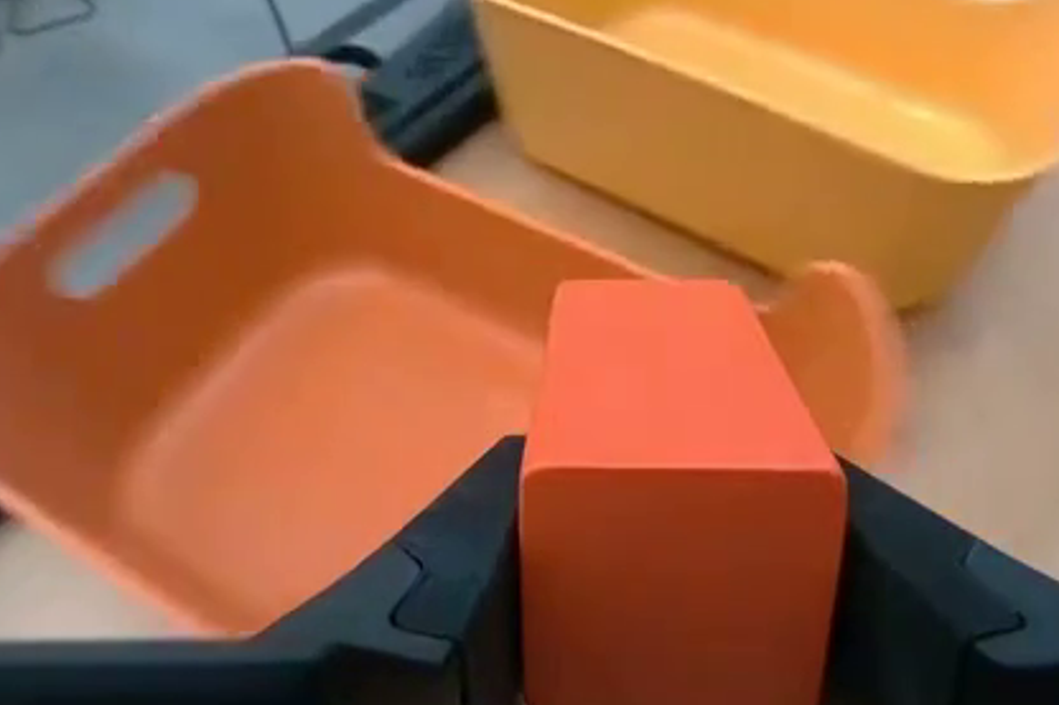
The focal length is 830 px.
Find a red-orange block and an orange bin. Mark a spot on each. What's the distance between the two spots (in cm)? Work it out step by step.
Red-orange block: at (680, 479), depth ≈ 7.4 cm
Orange bin: at (217, 370), depth ≈ 26.6 cm
Gap in the image plane ≈ 12.4 cm
Depth gap = 26.6 − 7.4 = 19.2 cm
Distance = √(gap in the image plane² + depth gap²) = √(12.4² + 19.2²) = 22.9 cm
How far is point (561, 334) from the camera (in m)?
0.11
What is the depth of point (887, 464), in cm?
25.4
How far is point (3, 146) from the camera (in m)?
1.59
